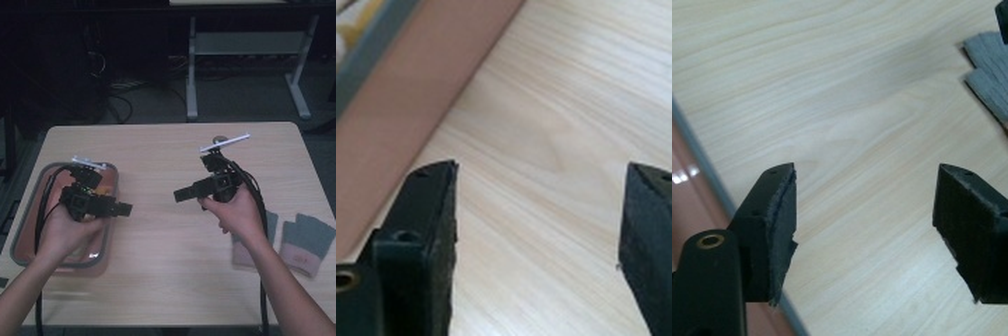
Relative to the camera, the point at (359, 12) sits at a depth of 31.1 cm.
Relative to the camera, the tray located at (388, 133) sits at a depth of 27.8 cm.
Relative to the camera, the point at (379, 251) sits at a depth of 7.0 cm.
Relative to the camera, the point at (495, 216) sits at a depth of 27.2 cm.
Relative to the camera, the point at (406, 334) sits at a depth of 7.3 cm.
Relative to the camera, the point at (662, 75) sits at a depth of 25.0 cm.
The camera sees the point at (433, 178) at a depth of 9.2 cm.
